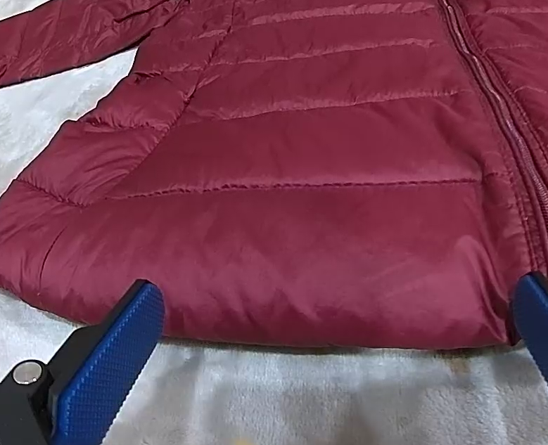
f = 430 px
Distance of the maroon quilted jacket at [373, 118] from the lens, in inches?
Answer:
Approx. 7.2 inches.
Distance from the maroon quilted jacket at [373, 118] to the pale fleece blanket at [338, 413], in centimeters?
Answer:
Approx. 12.5 centimeters.
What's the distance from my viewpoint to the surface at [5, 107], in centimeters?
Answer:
Approx. 33.8 centimeters.
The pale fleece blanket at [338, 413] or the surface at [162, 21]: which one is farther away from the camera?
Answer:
The surface at [162, 21].
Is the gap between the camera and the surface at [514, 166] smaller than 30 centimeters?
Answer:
Yes.
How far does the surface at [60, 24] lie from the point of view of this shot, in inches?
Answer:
Approx. 14.8 inches.
